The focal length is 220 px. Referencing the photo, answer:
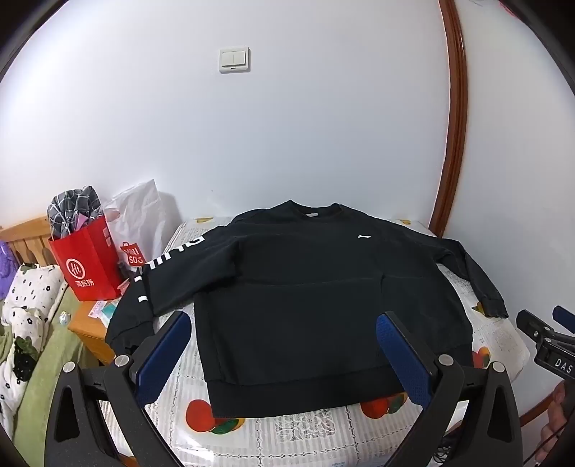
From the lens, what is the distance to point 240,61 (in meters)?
0.457

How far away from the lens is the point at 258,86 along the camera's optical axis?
1.667ft

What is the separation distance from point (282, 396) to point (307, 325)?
0.130 m

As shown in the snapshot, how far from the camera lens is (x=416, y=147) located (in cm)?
62.4

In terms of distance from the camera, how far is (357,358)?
28.5 centimetres

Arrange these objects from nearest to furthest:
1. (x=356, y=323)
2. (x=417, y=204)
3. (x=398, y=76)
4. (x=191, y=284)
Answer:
(x=356, y=323)
(x=191, y=284)
(x=398, y=76)
(x=417, y=204)

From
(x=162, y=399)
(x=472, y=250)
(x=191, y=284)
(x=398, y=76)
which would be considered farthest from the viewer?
(x=472, y=250)

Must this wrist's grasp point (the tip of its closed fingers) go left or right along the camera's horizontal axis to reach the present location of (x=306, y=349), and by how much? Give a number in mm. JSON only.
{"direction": "right", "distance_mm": 35}

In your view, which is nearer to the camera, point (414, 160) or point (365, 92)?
point (365, 92)

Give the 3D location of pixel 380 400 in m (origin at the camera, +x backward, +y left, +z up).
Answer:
(-0.229, -0.136, -0.212)

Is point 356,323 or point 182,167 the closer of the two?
point 356,323

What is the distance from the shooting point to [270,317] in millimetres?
362

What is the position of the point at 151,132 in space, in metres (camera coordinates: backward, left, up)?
(-0.536, 0.415, 0.364)

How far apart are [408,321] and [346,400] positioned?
0.174m

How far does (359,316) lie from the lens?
351 millimetres

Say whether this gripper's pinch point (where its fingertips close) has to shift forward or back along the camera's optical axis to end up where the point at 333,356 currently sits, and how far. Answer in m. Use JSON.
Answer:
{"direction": "forward", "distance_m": 0.161}

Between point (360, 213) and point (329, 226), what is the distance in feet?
0.501

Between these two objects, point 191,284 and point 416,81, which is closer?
point 191,284

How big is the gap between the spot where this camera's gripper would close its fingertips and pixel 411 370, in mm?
84

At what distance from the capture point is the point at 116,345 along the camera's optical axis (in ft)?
0.903

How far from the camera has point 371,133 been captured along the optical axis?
601 millimetres

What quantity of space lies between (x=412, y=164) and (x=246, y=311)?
0.731 m

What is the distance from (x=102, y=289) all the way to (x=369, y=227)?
0.899m

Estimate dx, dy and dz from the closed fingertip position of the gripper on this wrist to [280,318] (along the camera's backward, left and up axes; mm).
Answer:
(-228, 4, -85)

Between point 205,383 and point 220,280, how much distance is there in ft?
0.709

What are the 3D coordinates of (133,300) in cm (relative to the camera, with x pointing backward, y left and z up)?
(-36.4, 30.4, -10.6)

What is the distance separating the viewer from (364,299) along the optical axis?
15.03 inches
